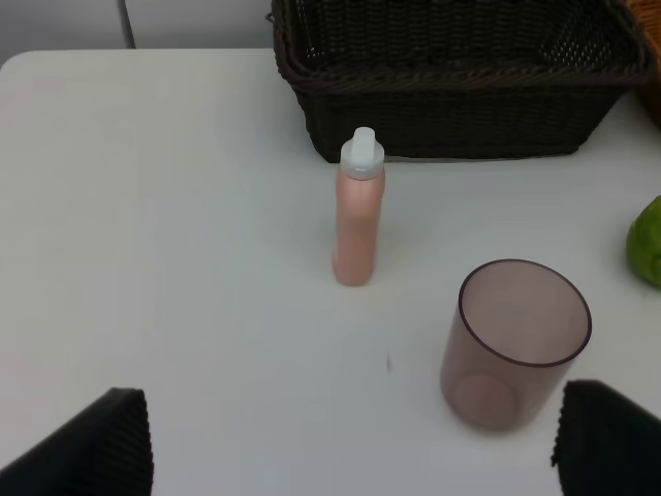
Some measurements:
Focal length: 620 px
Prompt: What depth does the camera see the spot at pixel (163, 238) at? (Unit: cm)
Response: 49.3 centimetres

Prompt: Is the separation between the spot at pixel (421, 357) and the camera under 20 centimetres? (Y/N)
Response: N

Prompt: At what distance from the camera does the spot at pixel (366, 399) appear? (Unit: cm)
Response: 41.4 centimetres

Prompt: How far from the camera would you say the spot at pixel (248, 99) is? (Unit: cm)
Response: 61.0 centimetres

